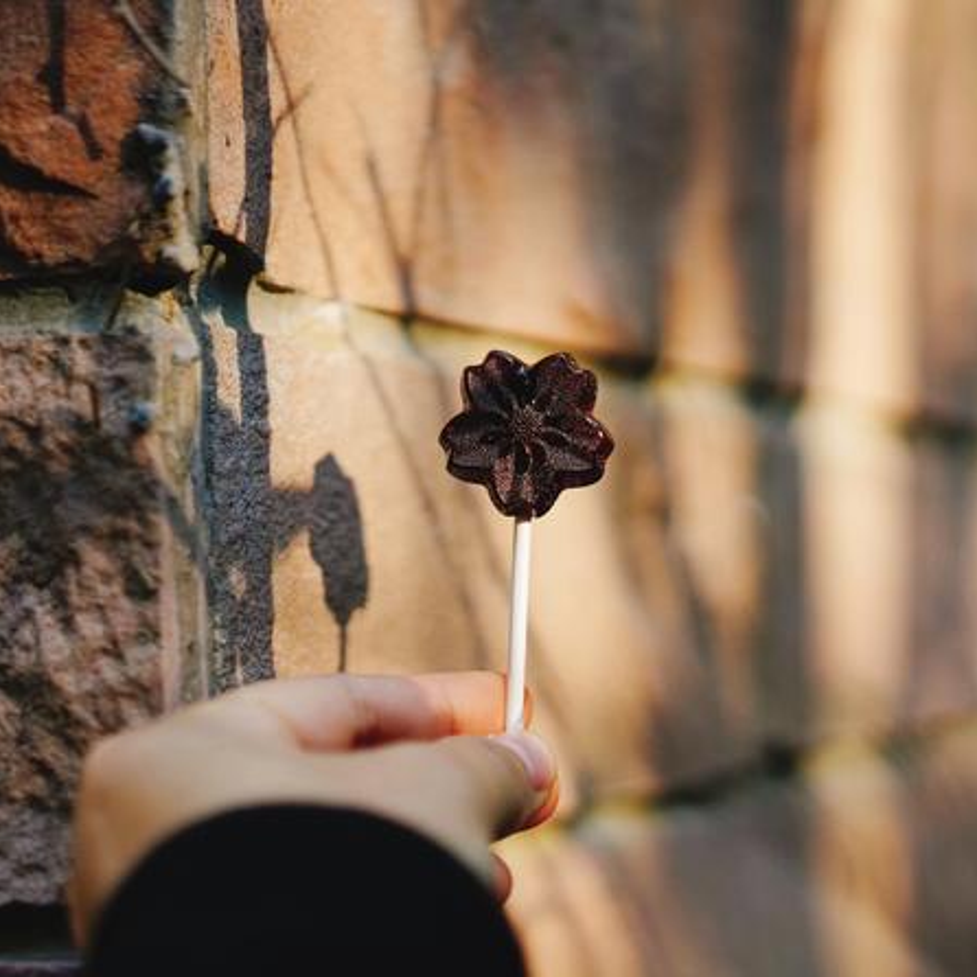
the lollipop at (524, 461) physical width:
4 cm
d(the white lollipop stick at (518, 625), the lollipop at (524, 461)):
4 cm
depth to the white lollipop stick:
55 cm
